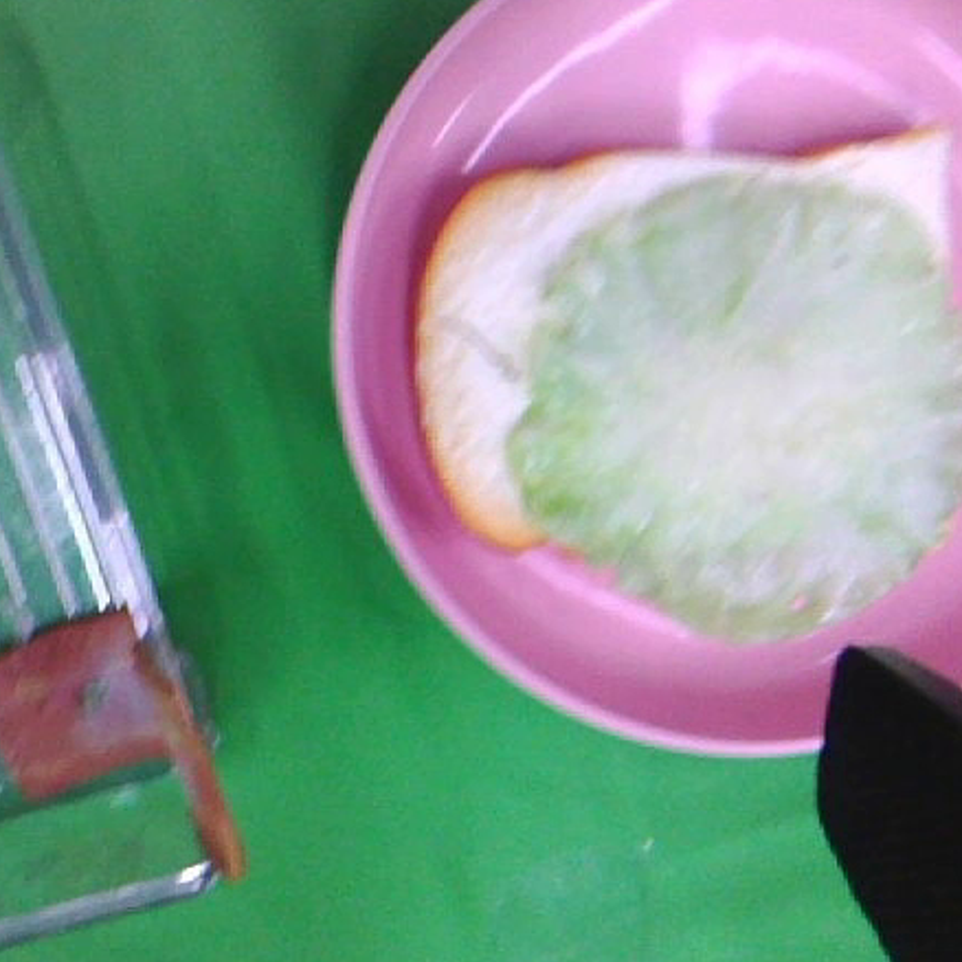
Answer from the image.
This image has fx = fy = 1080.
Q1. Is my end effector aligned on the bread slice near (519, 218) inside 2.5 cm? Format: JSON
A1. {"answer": false}

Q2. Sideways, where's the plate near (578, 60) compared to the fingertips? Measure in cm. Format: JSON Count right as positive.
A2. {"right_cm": 4.8}

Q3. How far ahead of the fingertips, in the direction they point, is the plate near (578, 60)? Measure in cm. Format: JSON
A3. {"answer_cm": 16.9}

